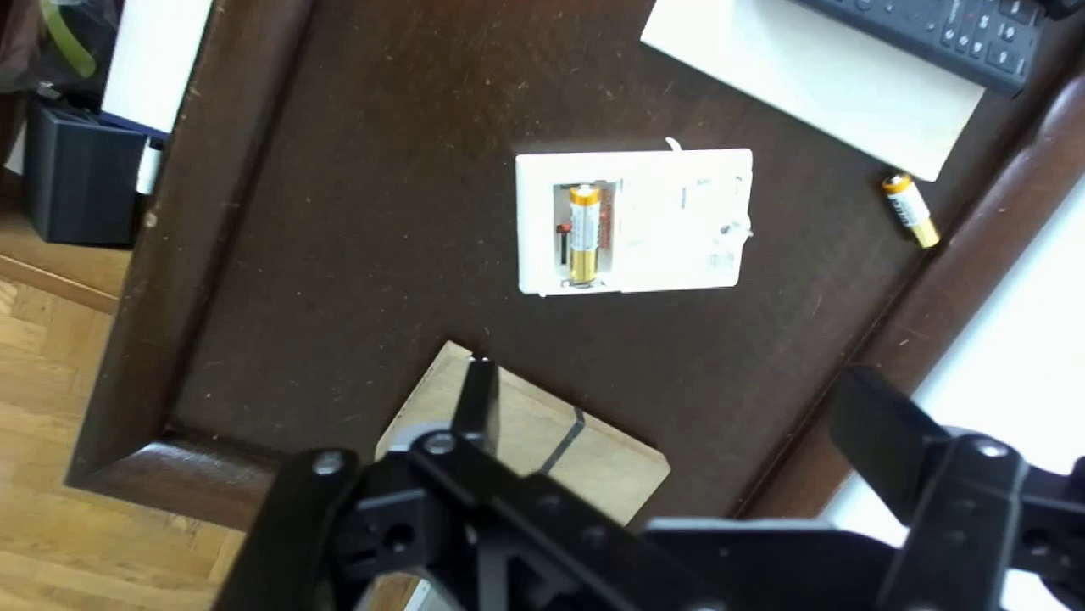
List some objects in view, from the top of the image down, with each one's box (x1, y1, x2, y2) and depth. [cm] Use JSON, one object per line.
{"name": "white paper", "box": [642, 0, 983, 181], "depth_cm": 34.5}
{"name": "black box", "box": [24, 97, 146, 245], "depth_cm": 36.7}
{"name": "white plastic battery device", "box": [515, 139, 753, 296], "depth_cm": 33.1}
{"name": "orange and white battery", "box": [882, 172, 940, 249], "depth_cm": 35.9}
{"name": "orange and white battery", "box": [570, 184, 601, 286], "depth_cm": 29.7}

